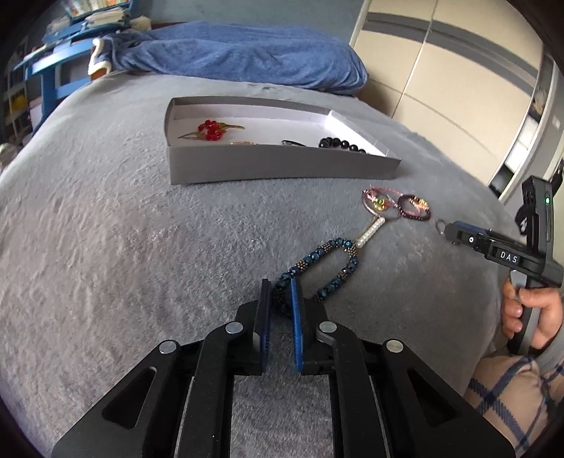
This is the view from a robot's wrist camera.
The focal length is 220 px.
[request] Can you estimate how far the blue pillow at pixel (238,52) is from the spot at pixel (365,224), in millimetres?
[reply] 990
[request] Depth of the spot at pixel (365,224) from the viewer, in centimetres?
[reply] 19.0
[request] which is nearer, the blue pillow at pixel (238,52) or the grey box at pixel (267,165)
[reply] grey box
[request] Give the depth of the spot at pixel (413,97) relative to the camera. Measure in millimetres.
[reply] 1137
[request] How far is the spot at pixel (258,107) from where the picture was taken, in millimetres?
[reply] 315
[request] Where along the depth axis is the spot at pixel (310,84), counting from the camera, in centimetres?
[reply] 86.3
